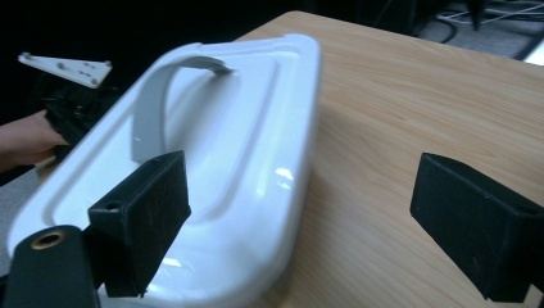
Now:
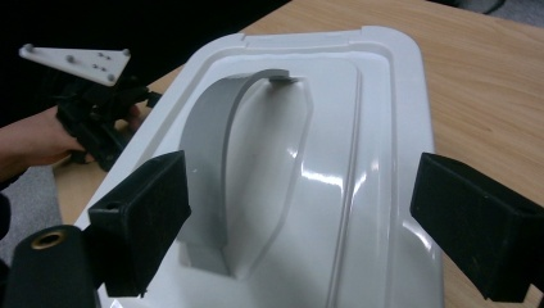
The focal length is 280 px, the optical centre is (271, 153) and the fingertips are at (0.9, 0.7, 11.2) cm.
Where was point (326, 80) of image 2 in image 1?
[253, 69]
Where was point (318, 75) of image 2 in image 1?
[249, 67]
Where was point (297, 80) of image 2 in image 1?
[234, 71]
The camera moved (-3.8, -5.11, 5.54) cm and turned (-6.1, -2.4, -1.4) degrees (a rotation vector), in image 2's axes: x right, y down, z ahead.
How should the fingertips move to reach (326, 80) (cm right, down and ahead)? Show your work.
Match in image 1: (253, 69)
Lens distortion: small
Without the rotation = (253, 69) rotated by (6.1, 2.4, 1.4) degrees = (267, 35)
Parallax in x = 267 - 326 = -59 px
Pixels from centre = 267 - 271 = -4 px
Depth = (focal length · move right - pixels from centre · move ahead) / parallax = (280 · (-3.8) - (-4) · 5.54) / (-59) = (-1064 - (-22.16)) / (-59) = -1041.84 / (-59) = 17.7 cm
Right of the camera = (x - centre x) · depth / focal length = (326 - 271) · 17.7 / 280 = 3.5 cm
Down from the camera = (y - centre y) · depth / focal length = (80 - 153) · 17.7 / 280 = -4.6 cm
Offset = (right, down, depth) - fingertips = (3.5, -4.6, 17.7) - (0.9, 0.7, 11.2) = (2.6, -5.3, 6.5) cm
Would closing now pinch that exact spot? no
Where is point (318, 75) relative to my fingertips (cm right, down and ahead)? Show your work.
Match in image 1: (249, 67)
Lens distortion: small
Without the rotation = (249, 67) rotated by (6.1, 2.4, 1.4) degrees = (263, 33)
Parallax in x = 263 - 318 = -55 px
Pixels from centre = 263 - 271 = -8 px
Depth = (focal length · move right - pixels from centre · move ahead) / parallax = (280 · (-3.8) - (-8) · 5.54) / (-55) = (-1064 - (-44.32)) / (-55) = -1019.68 / (-55) = 18.5 cm
Right of the camera = (x - centre x) · depth / focal length = (318 - 271) · 18.5 / 280 = 3.1 cm
Down from the camera = (y - centre y) · depth / focal length = (75 - 153) · 18.5 / 280 = -5.2 cm
Offset = (right, down, depth) - fingertips = (3.1, -5.2, 18.5) - (0.9, 0.7, 11.2) = (2.2, -5.9, 7.3) cm
Would closing now pinch that exact spot? no
